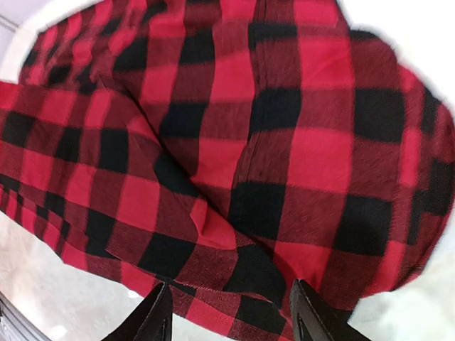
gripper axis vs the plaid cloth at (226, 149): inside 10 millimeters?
nope
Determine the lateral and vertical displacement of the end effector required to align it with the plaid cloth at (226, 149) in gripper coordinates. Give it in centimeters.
Go 0.2 centimeters to the left and 2.4 centimeters up.
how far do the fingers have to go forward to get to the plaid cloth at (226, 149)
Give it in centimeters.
11.0 centimeters more.
